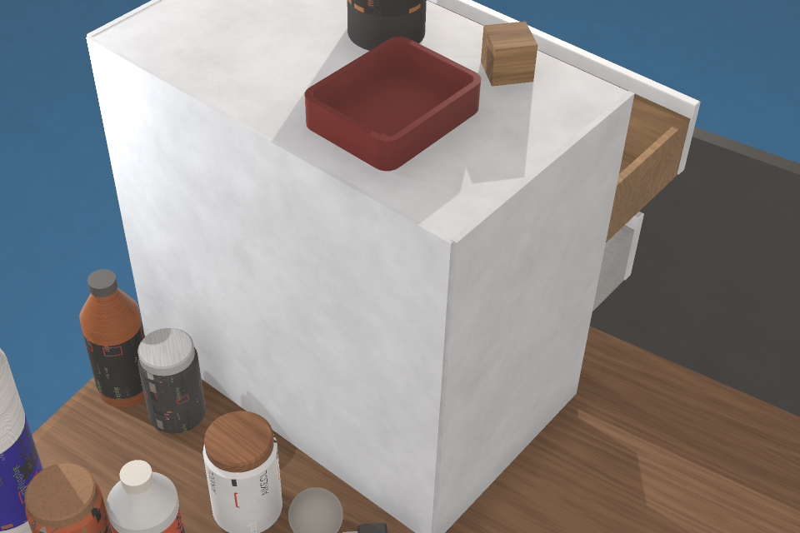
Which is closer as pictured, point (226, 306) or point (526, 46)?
point (526, 46)

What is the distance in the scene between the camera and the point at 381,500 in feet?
4.068

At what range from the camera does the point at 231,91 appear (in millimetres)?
1061

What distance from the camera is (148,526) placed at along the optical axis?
1.107 metres

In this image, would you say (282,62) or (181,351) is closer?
(282,62)

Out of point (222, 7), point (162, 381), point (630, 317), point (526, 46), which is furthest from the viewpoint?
point (630, 317)

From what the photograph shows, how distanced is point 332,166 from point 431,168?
0.084 metres

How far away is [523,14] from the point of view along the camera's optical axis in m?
3.706

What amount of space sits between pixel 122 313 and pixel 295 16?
0.373 metres

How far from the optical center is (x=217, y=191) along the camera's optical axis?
3.653 feet

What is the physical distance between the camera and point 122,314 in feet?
4.129

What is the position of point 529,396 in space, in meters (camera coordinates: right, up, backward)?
(0.138, -0.138, -1.238)

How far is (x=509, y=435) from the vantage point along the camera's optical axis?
1.248 meters

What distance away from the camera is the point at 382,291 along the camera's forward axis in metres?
1.020

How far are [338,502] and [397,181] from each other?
1.298ft

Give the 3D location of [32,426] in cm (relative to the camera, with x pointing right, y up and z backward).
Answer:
(-78.6, -34.4, -248.9)

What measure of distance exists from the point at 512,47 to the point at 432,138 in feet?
0.398
